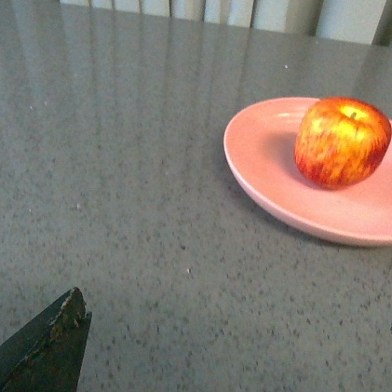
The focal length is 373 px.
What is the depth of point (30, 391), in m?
0.073
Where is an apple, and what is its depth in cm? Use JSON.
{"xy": [342, 141], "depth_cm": 27.0}
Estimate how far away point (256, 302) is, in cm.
23.2
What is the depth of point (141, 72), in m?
0.474
